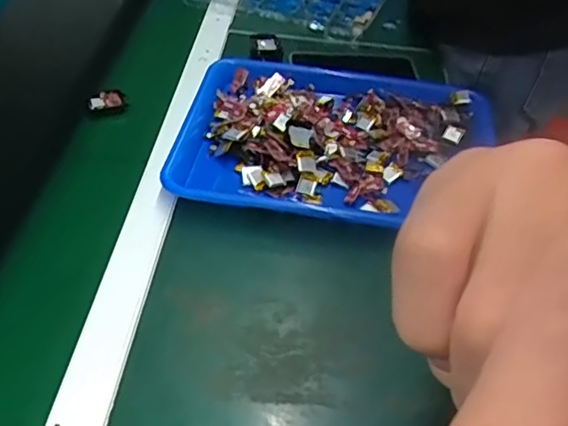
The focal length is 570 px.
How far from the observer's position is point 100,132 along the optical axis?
63.9cm

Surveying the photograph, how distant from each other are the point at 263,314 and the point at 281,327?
0.065ft

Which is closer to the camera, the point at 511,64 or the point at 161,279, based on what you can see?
the point at 161,279

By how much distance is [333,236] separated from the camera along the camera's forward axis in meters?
0.531

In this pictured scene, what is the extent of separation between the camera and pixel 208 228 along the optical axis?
527 millimetres

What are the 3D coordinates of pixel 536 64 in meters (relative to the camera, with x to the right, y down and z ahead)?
(0.301, -0.178, 0.684)

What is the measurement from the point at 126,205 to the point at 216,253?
0.114 m

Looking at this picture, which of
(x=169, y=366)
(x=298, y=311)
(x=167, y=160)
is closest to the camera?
(x=169, y=366)

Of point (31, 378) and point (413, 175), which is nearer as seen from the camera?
point (31, 378)

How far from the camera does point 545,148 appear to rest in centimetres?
13.9

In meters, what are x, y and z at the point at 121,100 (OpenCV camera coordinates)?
(-0.189, -0.131, 0.668)

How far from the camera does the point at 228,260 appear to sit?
510 mm

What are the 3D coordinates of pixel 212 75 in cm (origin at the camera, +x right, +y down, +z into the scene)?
(-8.2, -15.8, 65.6)

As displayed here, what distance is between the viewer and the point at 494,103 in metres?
0.686

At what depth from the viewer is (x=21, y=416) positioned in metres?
0.424

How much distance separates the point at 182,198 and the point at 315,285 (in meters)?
0.149

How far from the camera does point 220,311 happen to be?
1.565 feet

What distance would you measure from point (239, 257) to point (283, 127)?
0.167m

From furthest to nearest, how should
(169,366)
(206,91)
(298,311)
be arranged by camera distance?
(206,91), (298,311), (169,366)

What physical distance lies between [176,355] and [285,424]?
9.9 cm

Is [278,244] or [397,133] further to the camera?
[397,133]

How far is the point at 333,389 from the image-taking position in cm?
43.2

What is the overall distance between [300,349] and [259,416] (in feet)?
0.208
